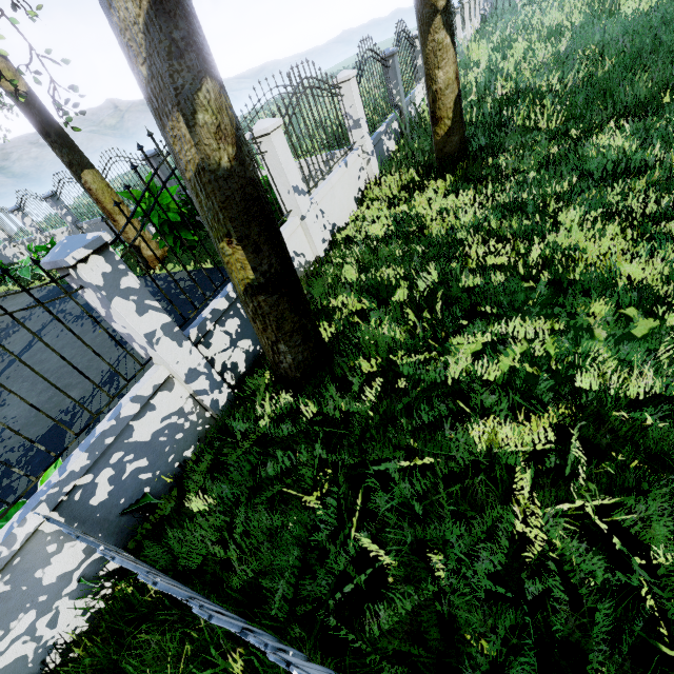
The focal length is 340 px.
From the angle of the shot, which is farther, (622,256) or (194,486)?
(622,256)

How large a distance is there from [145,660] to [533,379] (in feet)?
13.4

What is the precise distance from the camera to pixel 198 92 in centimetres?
239

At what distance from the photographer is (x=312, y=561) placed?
2.48 metres

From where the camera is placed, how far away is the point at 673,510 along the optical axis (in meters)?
2.11

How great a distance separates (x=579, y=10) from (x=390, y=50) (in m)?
14.0

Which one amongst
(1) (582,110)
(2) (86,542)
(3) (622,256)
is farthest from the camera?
(1) (582,110)

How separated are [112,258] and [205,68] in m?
1.72

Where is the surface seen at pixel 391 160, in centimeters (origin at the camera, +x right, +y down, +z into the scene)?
(134, -436, 833)

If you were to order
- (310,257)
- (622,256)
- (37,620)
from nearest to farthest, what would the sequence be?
(37,620), (622,256), (310,257)

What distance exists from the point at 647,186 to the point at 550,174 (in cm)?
145

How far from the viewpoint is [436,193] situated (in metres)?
6.46

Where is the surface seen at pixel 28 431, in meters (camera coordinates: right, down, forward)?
(-5.32, 1.63, 5.82)

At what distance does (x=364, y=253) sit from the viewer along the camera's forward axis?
17.8ft

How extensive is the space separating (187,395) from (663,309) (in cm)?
485

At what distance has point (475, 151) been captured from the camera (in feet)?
23.9

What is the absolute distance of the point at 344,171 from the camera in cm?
702

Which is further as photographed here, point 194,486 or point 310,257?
point 310,257

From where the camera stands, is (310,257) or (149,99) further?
(310,257)

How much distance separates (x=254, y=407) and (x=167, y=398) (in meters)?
0.92

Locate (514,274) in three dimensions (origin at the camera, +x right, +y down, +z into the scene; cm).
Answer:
(209, -74, 396)

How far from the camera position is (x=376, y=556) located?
9.01 feet

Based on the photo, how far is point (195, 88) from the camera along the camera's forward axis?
238 cm
